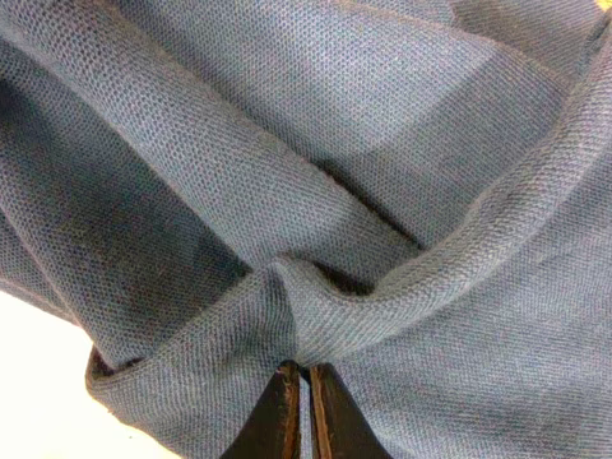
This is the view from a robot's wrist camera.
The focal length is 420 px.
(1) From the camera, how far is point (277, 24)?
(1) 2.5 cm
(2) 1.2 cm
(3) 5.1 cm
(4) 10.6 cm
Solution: 4
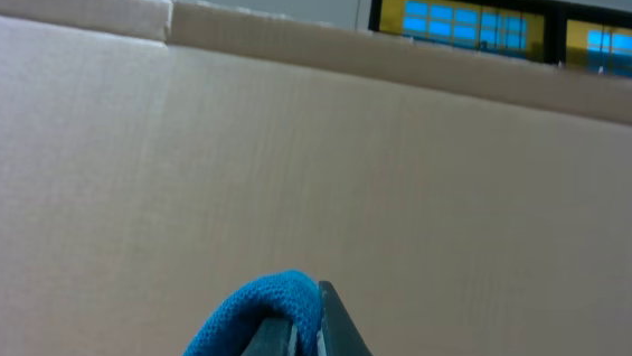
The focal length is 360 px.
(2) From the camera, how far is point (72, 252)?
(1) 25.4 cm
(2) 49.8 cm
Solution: 1
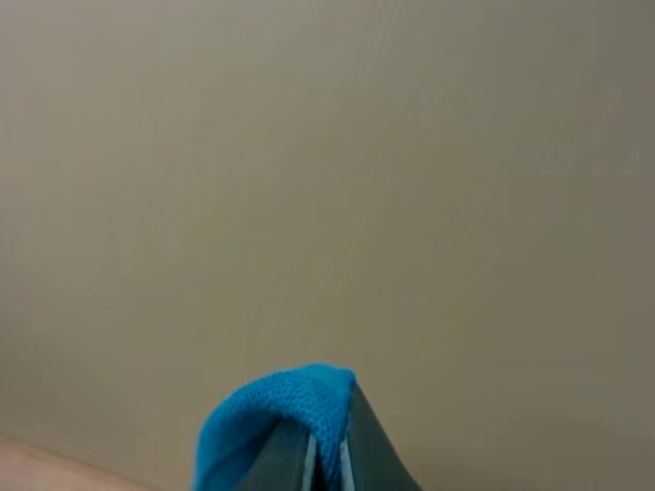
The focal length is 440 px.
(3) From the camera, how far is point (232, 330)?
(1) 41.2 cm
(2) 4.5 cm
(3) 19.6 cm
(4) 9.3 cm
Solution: 1
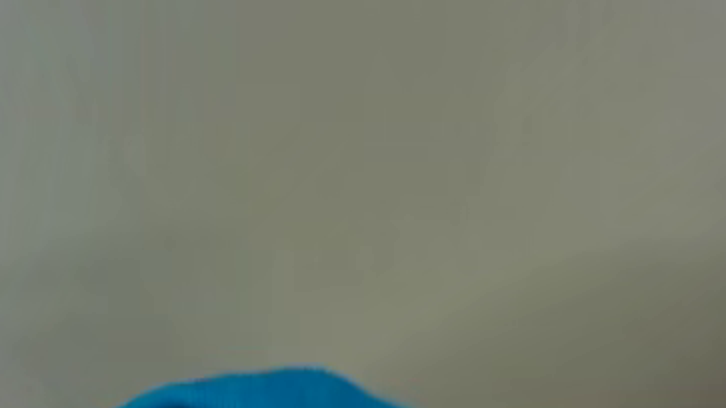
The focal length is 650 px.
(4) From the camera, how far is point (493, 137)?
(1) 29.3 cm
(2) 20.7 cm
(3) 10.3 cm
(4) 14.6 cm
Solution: 1
